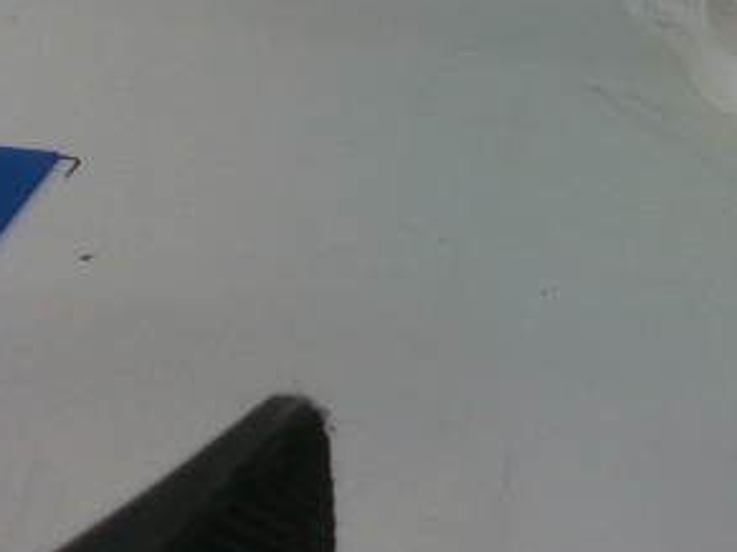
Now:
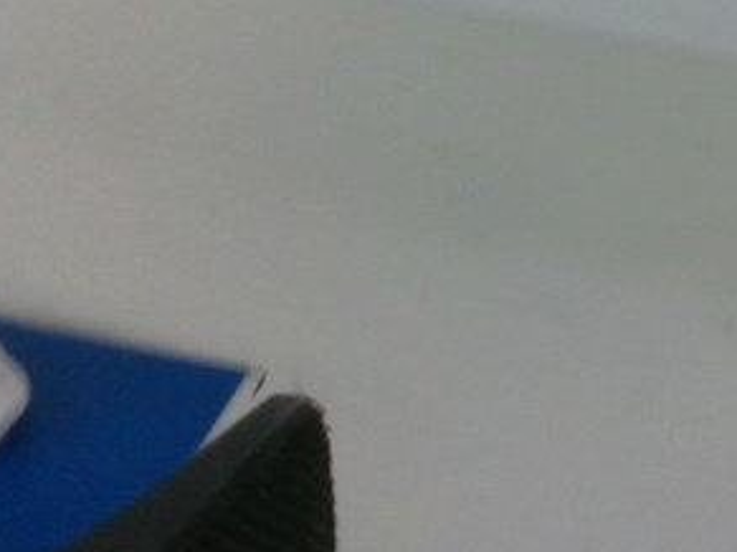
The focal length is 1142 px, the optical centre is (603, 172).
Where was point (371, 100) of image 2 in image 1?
out of view
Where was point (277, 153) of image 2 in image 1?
out of view
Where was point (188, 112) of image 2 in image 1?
out of view
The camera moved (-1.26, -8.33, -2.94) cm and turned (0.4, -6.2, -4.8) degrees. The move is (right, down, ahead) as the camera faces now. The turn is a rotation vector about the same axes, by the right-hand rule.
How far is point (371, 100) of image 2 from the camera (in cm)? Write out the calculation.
In image 1: out of view, so can't triangulate
Depth by eye ~ 58.7 cm
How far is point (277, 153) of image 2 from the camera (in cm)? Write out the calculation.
In image 1: out of view, so can't triangulate
Depth by eye ~ 54.1 cm
